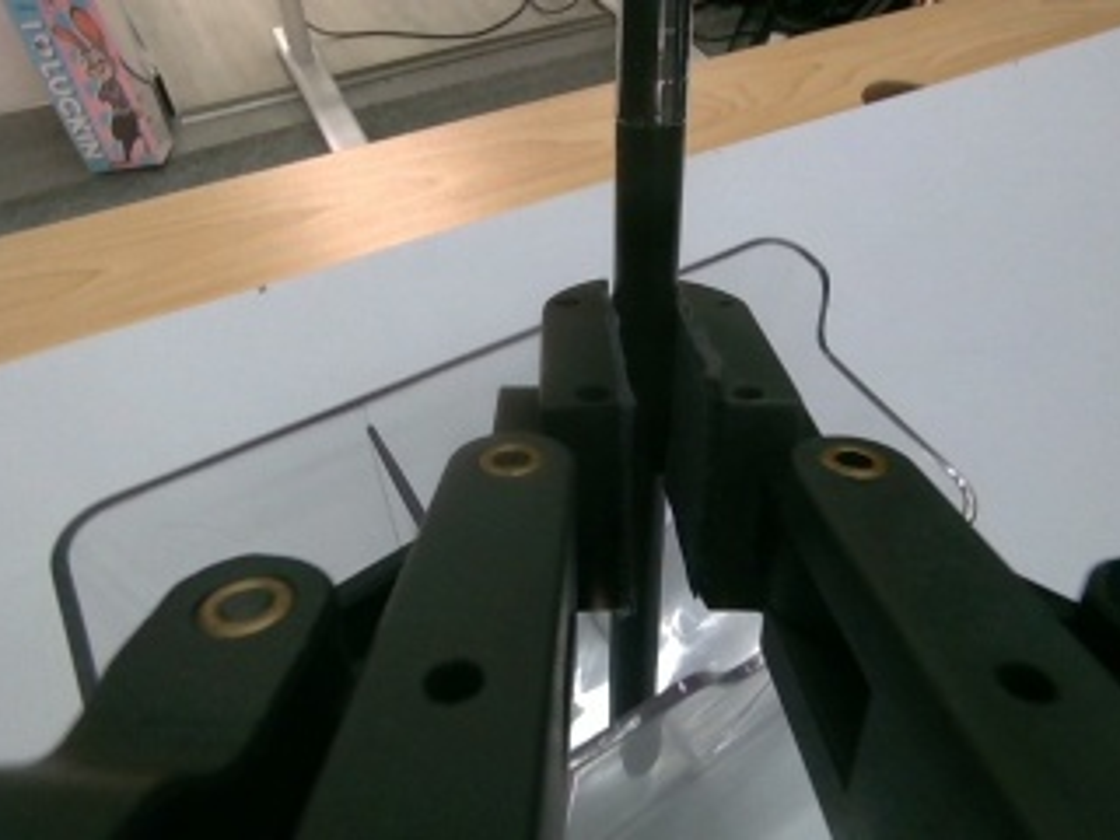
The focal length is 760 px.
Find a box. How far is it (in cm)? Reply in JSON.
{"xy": [78, 33], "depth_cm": 116.8}
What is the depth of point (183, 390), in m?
0.239
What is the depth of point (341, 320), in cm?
26.3
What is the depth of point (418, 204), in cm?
33.8
